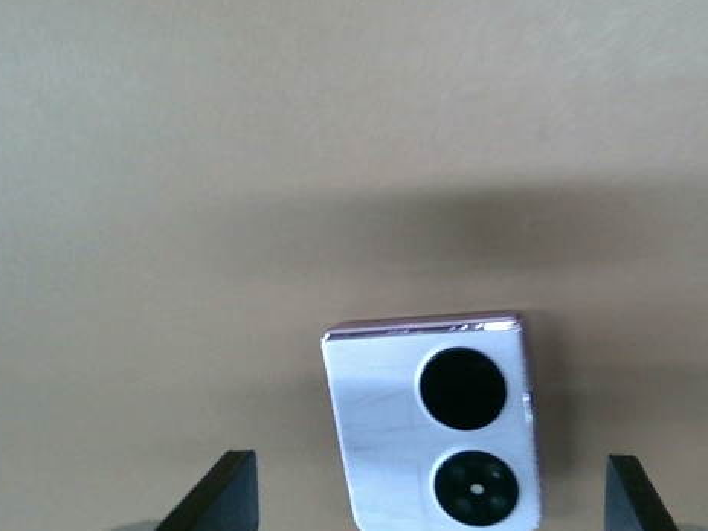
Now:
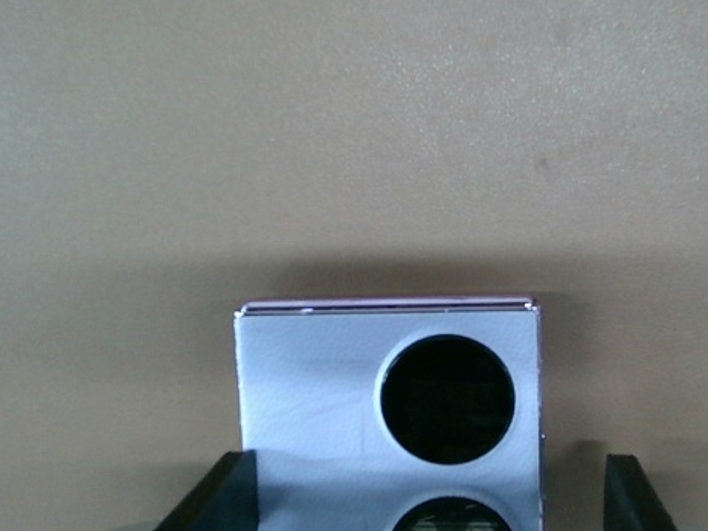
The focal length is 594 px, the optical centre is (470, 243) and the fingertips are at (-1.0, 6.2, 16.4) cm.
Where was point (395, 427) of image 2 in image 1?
[430, 407]
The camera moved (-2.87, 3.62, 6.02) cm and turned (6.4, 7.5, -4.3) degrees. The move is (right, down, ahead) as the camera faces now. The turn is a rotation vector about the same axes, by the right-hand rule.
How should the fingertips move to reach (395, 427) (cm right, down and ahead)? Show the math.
Match in image 1: (430, 407)
Lens distortion: small
Without the rotation = (430, 407) rotated by (-6.4, -7.5, 4.3) degrees = (332, 478)
Shift in x = 332 - 395 = -63 px
Pixels from centre = 332 - 470 = -138 px
Depth = (focal length × move right - pixels from centre × move ahead) / shift = (594 × (-2.87) - (-138) × 6.02) / (-63) = (-1704.78 - (-830.76)) / (-63) = -874.02 / (-63) = 13.9 cm
Right of the camera = (x - centre x) × depth / focal length = (395 - 470) × 13.9 / 594 = -1.8 cm
Down from the camera = (y - centre y) × depth / focal length = (427 - 243) × 13.9 / 594 = 4.3 cm
Offset = (right, down, depth) - fingertips = (-1.8, 4.3, 13.9) - (-1.0, 6.2, 16.4) = (-0.8, -1.9, -2.5) cm
Between the fingers? no
